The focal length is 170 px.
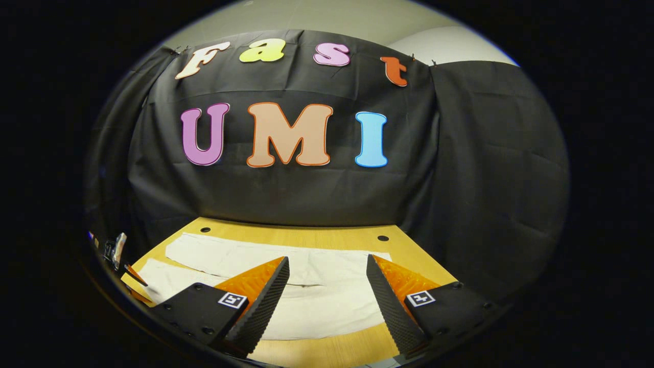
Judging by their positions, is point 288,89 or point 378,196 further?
point 378,196

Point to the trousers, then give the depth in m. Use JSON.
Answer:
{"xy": [317, 306], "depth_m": 0.295}

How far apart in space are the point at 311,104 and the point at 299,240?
648mm

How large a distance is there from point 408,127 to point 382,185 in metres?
0.37

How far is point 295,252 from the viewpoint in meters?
0.54

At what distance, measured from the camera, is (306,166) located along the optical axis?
666 mm

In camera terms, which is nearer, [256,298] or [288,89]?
[256,298]

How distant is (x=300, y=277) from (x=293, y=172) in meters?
0.45

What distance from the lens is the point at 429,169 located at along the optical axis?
762mm

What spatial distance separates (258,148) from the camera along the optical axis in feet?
1.97

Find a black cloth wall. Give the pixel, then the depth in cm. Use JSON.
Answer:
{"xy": [317, 194], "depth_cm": 70.5}

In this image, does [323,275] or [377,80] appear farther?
[377,80]

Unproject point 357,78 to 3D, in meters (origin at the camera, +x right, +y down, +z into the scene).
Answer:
(0.145, -0.609, 0.623)

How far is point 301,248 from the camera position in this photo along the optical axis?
1.865 feet

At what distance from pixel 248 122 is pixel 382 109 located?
614 millimetres

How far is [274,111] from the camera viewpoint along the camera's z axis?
57.4 cm

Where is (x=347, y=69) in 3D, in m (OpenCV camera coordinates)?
(0.096, -0.670, 0.605)

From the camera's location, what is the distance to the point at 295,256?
0.51 metres

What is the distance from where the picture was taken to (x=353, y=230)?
2.446 feet
